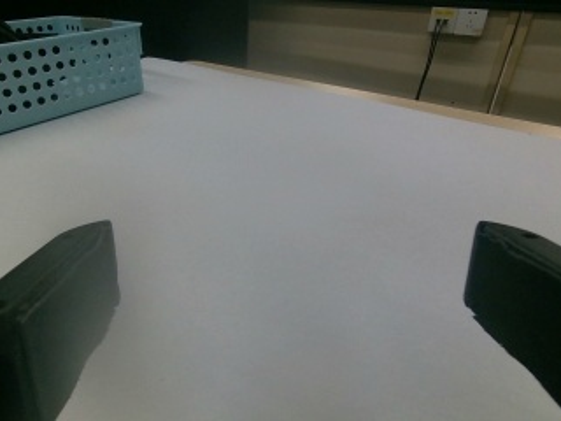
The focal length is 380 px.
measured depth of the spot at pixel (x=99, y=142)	36.0 cm.
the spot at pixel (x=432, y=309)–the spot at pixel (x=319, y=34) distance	153.9 cm.
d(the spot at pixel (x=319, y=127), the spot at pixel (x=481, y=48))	119.4 cm.
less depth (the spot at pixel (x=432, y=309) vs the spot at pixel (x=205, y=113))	The spot at pixel (x=432, y=309).
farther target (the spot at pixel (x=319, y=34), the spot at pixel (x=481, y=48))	The spot at pixel (x=319, y=34).
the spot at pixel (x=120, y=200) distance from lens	27.4 cm.
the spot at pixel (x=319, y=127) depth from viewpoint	39.4 cm.
